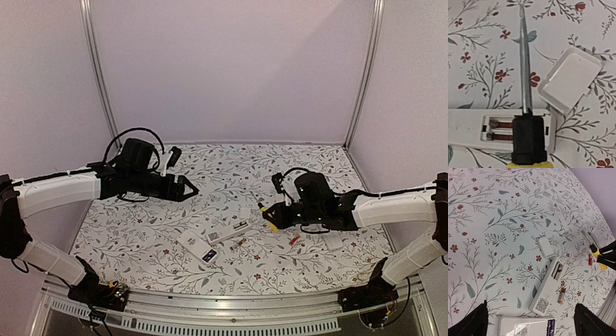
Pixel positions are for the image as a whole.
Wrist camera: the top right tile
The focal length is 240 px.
(1) What is the distance between the camera and the white rounded plastic cover at (571, 79)?
Solution: 0.211 m
(2) Okay, and how long is the white rounded plastic cover at (571, 79)?
Solution: 0.057 m
